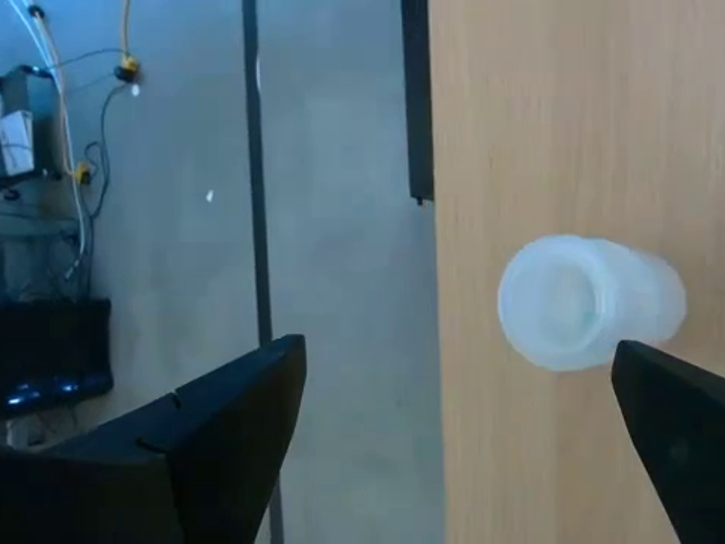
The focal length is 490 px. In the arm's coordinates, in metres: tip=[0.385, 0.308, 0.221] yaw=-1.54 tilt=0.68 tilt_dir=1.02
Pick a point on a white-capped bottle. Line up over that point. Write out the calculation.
White-capped bottle: pixel (589, 304)
Going straight down, the gripper lands at: (497, 351)
Offset right in the picture ≈ 0.023 m
Offset up in the picture ≈ 0.012 m
Picture right, in the arm's axes = (cos(yaw), sin(yaw)) = (cos(-1.54), sin(-1.54)) = (0.031, -1.000)
Picture up, in the arm's axes = (-sin(yaw), cos(yaw)) = (1.000, 0.031)
Move = offset right * picture right + offset up * picture up = 0.023 * (0.031, -1.000) + 0.012 * (1.000, 0.031) = (0.013, -0.023) m
New position = tip + move = (0.385, 0.308) + (0.013, -0.023) = (0.398, 0.285) m
Length of the move = sqrt(0.013^2 + (-0.023)^2) = 0.026 m
Lined up already (within 0.02 m)? 0.026 >= 0.02, so no
